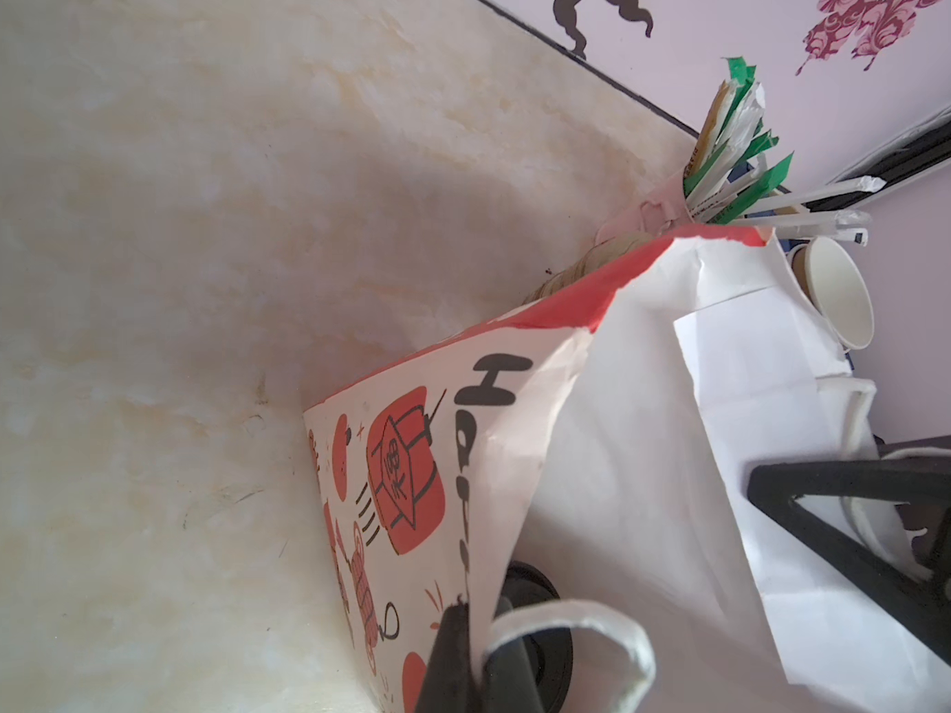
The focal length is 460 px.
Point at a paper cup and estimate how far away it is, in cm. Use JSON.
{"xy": [824, 267], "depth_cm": 35.5}
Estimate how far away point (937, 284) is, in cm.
70.8
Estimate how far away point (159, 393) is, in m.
0.287
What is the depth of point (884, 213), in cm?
78.3
